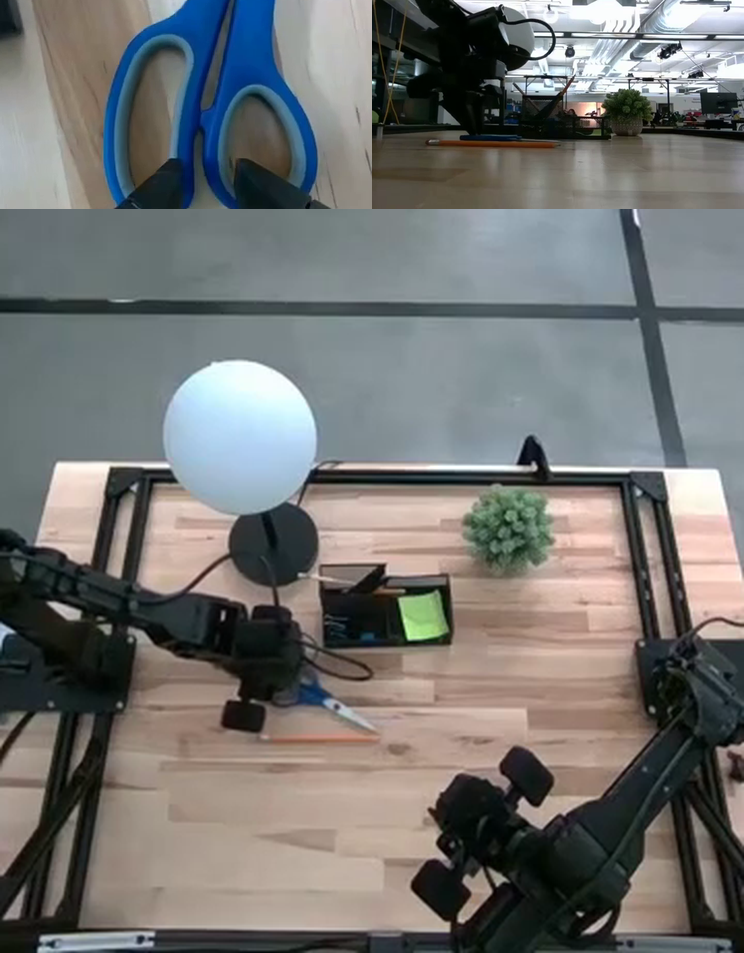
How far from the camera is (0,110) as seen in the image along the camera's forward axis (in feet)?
0.399

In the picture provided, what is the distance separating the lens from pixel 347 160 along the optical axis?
0.115 metres

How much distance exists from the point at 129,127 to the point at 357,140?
0.083 m

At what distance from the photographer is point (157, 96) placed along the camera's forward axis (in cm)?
11.9

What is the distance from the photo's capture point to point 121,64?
116 millimetres

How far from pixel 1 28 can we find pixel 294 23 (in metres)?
0.105

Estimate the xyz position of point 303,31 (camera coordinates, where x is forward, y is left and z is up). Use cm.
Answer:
(11.7, -4.2, 2.6)

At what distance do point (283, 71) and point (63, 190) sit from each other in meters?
0.093

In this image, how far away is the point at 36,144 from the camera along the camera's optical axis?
0.396ft

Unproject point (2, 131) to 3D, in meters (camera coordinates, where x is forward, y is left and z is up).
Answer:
(0.121, 0.070, -0.010)

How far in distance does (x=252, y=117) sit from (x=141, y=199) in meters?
0.058

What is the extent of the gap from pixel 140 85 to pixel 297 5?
0.064 meters

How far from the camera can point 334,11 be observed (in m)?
0.116

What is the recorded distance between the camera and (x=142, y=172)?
0.388 feet

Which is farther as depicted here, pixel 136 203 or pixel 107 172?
pixel 107 172

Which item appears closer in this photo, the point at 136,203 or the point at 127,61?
the point at 136,203

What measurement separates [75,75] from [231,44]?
5.8cm

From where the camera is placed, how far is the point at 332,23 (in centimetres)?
11.6

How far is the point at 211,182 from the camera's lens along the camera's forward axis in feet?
0.358

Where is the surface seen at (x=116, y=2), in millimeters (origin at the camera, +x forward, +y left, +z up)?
(120, 25, 37)
